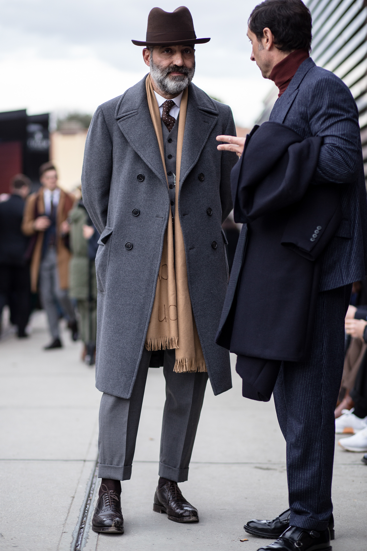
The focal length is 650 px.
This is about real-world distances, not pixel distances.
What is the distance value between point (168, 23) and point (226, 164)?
67cm

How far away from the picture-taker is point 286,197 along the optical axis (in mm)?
2217

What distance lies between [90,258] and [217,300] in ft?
13.3

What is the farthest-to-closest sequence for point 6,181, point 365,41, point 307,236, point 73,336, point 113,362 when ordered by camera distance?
point 6,181, point 73,336, point 365,41, point 113,362, point 307,236

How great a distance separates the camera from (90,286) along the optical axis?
22.9 feet

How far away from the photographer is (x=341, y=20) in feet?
23.1

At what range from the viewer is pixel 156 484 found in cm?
330

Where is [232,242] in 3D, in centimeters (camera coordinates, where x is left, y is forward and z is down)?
(-66, 874, -45)

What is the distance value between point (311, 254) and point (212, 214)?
74cm

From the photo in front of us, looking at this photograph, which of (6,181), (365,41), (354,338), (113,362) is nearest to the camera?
(113,362)

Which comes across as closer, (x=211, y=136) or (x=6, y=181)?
(x=211, y=136)

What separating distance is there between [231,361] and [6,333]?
3.72 metres

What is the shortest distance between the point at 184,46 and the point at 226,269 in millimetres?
1006

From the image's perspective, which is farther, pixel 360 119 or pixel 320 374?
pixel 360 119

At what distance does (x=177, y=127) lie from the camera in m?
2.89

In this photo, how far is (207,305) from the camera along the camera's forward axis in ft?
9.36

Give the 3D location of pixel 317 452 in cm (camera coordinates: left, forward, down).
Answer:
(-48, 236, 64)

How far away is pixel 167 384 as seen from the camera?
2.95 m

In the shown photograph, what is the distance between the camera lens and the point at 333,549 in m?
2.52

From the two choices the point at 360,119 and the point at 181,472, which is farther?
the point at 360,119

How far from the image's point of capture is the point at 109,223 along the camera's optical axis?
288 cm

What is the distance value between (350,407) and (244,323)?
7.87ft

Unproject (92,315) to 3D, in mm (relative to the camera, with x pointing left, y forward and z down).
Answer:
(973, 6930, 426)
